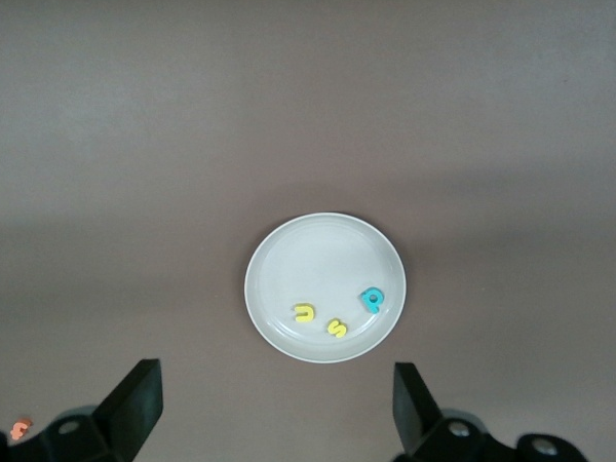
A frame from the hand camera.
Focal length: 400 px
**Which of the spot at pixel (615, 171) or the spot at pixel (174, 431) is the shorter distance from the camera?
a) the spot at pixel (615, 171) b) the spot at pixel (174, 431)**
a) the spot at pixel (615, 171)

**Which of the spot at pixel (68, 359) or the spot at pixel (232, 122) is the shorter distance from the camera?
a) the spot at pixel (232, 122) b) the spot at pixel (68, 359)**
a) the spot at pixel (232, 122)

